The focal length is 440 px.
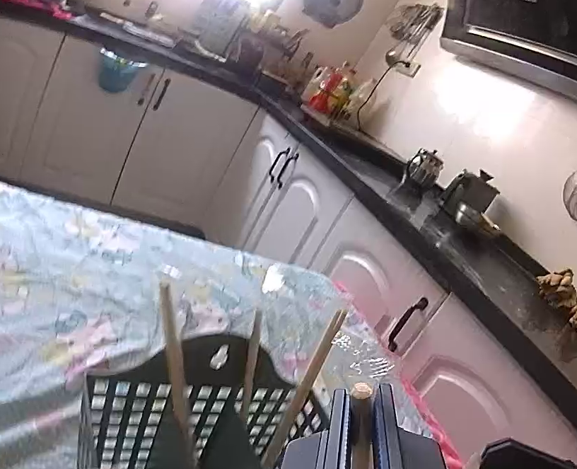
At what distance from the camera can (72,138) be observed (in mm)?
1460

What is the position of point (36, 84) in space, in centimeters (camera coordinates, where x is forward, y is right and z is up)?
(130.6, -90.7, 55.9)

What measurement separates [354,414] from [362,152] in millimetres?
1293

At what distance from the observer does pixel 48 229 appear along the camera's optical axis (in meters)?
0.53

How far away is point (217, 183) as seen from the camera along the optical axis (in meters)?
1.77

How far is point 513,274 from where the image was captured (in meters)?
0.93

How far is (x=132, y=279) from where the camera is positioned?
20.68 inches

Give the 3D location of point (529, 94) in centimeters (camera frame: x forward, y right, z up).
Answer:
(126.7, 78.8, 50.8)

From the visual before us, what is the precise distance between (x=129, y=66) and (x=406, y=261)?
3.658 feet

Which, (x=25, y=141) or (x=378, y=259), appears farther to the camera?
(x=25, y=141)

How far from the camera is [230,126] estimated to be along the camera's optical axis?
1.66 metres

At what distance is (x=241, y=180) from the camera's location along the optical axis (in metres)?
1.61

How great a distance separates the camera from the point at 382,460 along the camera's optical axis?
75 millimetres

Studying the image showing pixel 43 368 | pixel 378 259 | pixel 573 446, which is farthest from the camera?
pixel 378 259

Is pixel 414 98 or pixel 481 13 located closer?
pixel 481 13

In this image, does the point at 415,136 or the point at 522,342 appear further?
the point at 415,136

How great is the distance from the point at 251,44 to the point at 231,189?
2.554 ft

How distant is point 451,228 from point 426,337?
38.0 centimetres

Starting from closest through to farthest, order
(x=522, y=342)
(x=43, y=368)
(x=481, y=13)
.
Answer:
1. (x=43, y=368)
2. (x=522, y=342)
3. (x=481, y=13)

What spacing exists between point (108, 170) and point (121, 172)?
0.05 meters

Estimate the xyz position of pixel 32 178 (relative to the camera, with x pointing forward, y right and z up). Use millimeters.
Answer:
(1473, -991, 248)

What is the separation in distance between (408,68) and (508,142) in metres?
0.74

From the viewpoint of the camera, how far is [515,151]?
1.27 metres
